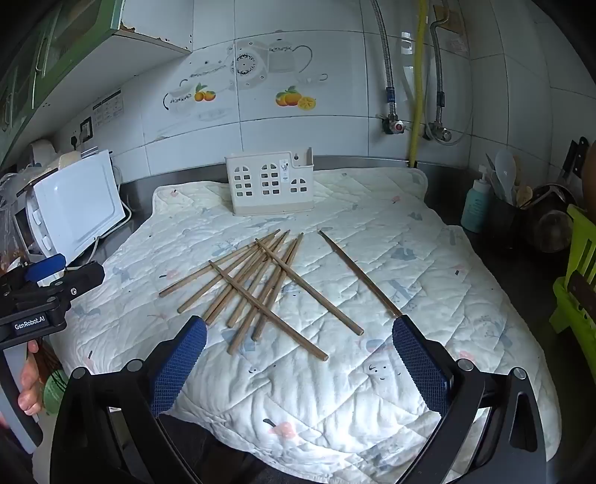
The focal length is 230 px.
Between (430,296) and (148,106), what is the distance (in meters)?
0.829

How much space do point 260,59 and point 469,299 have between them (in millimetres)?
667

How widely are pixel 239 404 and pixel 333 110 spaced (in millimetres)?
606

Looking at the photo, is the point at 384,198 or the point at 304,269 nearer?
the point at 304,269

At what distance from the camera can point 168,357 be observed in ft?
0.229

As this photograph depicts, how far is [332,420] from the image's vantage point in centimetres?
16.1

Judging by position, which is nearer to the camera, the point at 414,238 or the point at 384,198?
the point at 414,238

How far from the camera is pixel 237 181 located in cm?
48.3

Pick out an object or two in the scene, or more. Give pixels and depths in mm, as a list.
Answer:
- cream plastic utensil holder [270,184]: 487 mm
- white quilted cloth [373,391]: 176 mm

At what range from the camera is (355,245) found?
389 mm

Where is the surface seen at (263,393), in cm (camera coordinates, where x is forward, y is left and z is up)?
(18.1, 3.1, -12.9)

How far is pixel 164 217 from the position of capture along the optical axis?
0.562m

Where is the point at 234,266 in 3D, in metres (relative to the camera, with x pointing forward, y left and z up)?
(0.351, 0.098, -0.021)

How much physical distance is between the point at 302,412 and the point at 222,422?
0.077 metres

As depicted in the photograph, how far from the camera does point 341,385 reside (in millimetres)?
185

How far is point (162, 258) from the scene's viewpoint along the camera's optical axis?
0.386 metres

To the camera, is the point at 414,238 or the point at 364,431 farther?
the point at 414,238

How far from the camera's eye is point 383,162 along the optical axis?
53.1 cm
